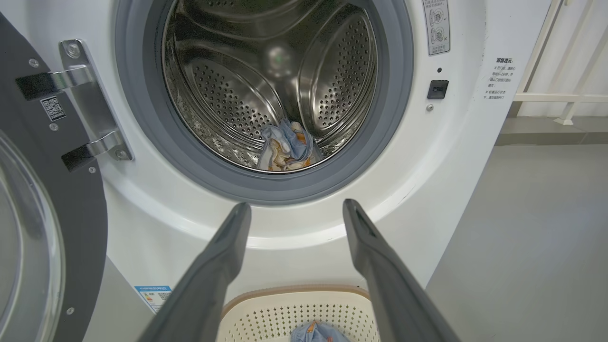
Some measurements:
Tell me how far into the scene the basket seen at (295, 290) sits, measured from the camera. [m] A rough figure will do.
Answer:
About 0.39 metres from the camera.
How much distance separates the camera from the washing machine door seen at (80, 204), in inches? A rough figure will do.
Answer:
9 inches, roughly.
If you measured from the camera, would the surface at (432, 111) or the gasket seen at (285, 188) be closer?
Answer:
The surface at (432, 111) is closer.
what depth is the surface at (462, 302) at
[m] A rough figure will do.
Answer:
Approximately 0.49 metres.
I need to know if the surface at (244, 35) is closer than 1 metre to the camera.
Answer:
Yes.
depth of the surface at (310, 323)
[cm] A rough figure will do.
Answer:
The surface at (310, 323) sits about 43 centimetres away.
